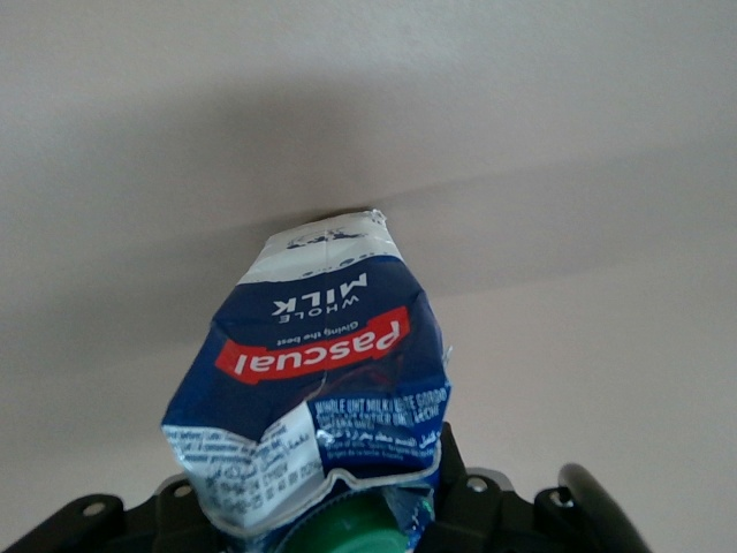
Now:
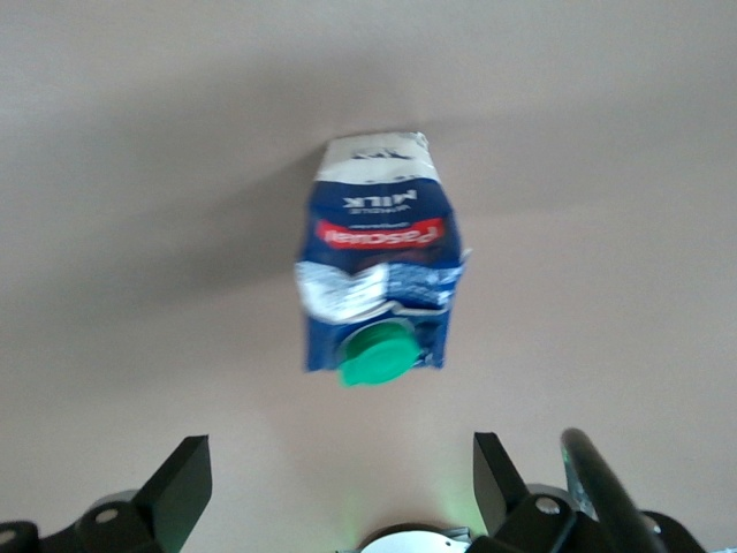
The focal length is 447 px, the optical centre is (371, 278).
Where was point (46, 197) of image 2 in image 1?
out of view
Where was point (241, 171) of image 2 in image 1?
[157, 312]
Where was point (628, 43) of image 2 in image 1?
[567, 217]
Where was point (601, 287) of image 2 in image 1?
[543, 441]
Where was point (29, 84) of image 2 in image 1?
out of view
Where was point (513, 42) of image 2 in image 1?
[448, 209]
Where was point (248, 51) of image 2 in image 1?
[167, 200]
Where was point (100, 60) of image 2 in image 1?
[6, 198]
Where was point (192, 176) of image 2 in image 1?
[104, 314]
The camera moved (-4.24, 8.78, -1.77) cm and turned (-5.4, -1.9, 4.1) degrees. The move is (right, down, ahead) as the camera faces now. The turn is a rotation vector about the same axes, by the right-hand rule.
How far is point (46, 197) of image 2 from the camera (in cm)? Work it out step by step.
Same point in image 1: out of view, so can't triangulate
Depth by eye: about 34.6 cm
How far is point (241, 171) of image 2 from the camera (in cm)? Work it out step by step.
Same point in image 1: (157, 312)
Lens distortion: small
Corrected for the turn = (157, 312) rotated by (5.4, 1.9, -4.1) degrees = (177, 284)
Disparity in y = 284 - 171 = 113 px
Pixels from centre = 284 - 278 = 6 px
Depth = (focal length * move down - pixels from centre * move ahead) / disparity = (447 * 8.78 - 6 * (-1.77)) / 113 = (3924.66 - (-10.62)) / 113 = 3935.28 / 113 = 34.8 cm
